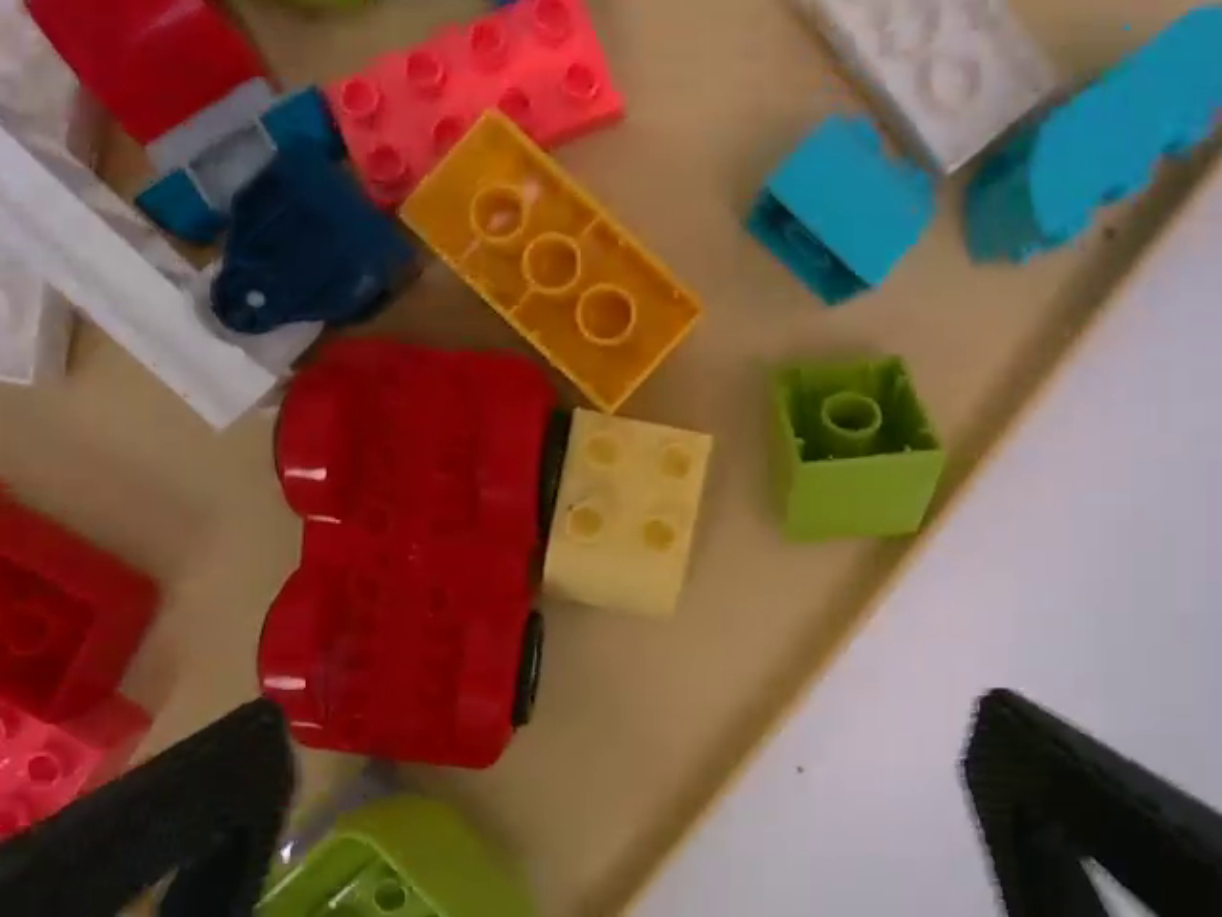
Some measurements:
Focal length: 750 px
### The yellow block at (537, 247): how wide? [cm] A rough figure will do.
3 cm

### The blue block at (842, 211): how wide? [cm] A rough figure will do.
3 cm

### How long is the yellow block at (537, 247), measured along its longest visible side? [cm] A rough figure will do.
6 cm

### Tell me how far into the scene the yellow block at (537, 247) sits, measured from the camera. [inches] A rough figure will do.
6 in

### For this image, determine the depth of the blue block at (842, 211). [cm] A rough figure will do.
16 cm

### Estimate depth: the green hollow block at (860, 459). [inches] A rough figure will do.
6 in

